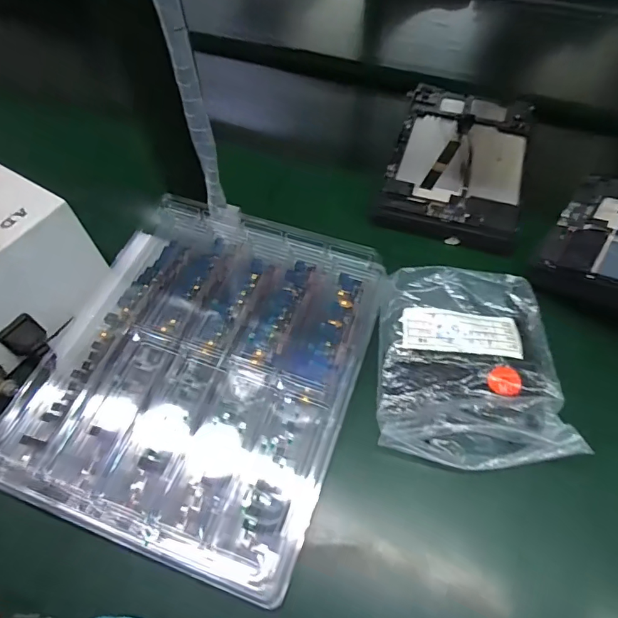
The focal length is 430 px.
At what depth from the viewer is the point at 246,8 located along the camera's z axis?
109.7 cm

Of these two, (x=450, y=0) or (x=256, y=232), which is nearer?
(x=256, y=232)

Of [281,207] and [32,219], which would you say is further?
[281,207]

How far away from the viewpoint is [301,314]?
37.1cm

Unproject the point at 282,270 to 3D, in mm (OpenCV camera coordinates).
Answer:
(-24, -34, 387)

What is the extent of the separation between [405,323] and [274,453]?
0.509 feet

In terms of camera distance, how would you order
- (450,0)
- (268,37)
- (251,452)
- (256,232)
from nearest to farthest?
(251,452), (256,232), (450,0), (268,37)

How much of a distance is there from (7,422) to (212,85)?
0.62 meters

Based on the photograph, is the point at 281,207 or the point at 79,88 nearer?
the point at 281,207

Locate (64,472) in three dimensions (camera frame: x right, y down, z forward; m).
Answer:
(-0.171, 0.114, 0.304)

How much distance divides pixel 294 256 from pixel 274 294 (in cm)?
4.2

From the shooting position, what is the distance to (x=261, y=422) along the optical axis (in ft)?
1.03

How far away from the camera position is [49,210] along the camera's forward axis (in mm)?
333

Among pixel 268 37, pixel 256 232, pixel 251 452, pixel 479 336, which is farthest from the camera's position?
pixel 268 37

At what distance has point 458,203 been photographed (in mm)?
450

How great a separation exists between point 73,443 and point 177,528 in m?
0.10

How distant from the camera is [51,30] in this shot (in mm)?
1352

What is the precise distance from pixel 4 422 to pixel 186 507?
0.462 feet

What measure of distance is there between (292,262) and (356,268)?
58mm

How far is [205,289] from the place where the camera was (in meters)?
0.38

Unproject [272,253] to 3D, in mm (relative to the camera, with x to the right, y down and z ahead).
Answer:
(-33, -50, 393)

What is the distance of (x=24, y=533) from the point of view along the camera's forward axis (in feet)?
1.21

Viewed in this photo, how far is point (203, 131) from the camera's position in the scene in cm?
35.9
